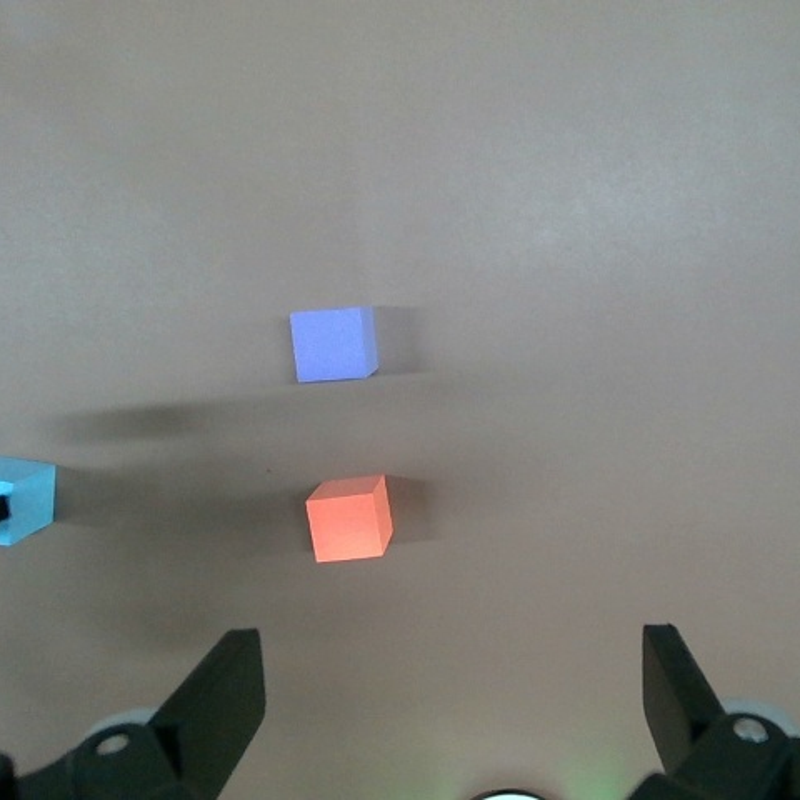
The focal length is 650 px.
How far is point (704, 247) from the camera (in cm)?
58.2
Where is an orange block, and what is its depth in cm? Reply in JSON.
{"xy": [349, 512], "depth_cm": 57.9}
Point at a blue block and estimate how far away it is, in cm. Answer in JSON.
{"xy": [334, 340], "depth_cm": 54.7}
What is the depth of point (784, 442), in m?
0.62
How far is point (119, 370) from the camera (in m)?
0.61
